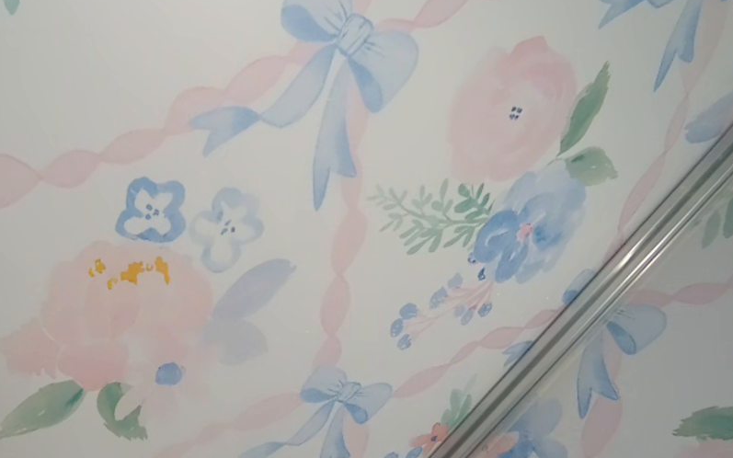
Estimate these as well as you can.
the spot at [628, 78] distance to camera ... 75 centimeters
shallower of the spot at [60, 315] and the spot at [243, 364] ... the spot at [60, 315]
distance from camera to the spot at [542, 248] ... 81 centimeters
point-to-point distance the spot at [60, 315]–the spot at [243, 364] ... 21 centimeters
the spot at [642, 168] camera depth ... 84 centimeters
